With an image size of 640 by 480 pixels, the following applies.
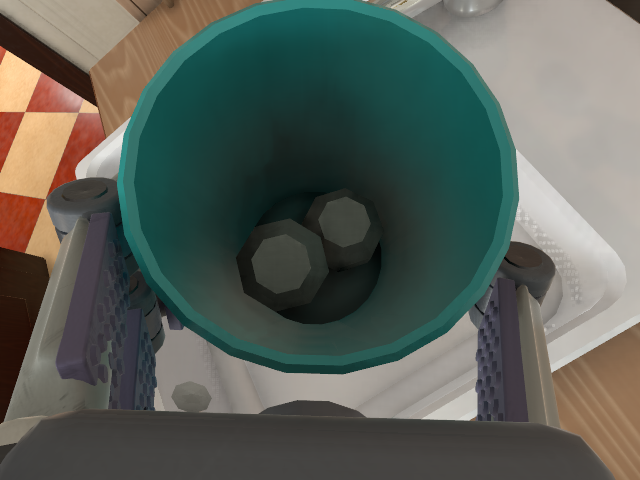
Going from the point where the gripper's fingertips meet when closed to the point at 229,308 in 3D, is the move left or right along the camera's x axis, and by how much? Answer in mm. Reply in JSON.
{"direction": "left", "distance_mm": 20}

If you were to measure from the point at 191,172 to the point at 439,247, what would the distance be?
0.064 metres

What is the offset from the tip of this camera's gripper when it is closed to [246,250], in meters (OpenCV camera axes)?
(-0.022, 0.013, 0.002)

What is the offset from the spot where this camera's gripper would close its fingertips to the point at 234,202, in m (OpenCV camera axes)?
(-0.027, -0.002, 0.011)

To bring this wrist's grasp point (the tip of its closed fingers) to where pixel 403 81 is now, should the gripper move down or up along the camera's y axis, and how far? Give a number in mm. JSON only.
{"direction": "up", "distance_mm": 26}

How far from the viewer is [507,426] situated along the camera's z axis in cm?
2.3

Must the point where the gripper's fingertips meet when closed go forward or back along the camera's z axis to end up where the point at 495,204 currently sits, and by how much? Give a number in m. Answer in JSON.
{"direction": "back", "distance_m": 0.051}

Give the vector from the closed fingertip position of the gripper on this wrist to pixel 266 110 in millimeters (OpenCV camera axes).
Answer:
(-13, -25, -16)

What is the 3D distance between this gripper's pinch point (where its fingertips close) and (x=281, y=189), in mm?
39

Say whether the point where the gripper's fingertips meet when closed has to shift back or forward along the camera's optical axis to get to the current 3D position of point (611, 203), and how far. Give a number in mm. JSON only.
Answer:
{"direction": "forward", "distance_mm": 148}

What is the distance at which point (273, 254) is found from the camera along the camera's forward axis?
130 mm

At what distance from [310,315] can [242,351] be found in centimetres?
9.7

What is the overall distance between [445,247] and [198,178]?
64mm

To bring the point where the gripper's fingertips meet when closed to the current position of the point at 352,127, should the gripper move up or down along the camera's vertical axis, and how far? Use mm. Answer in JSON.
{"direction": "up", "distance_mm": 23}

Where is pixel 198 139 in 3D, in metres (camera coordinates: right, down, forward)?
(-0.029, -0.024, 0.103)

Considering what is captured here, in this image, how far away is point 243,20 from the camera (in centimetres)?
8.6

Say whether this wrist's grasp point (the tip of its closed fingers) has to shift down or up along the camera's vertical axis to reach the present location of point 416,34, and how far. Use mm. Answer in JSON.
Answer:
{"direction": "up", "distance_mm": 31}

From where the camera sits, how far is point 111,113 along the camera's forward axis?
746 mm

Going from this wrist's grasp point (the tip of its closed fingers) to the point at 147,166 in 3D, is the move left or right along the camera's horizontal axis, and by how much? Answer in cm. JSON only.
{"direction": "left", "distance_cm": 3.2}

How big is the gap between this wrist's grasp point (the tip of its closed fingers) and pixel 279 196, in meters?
0.044
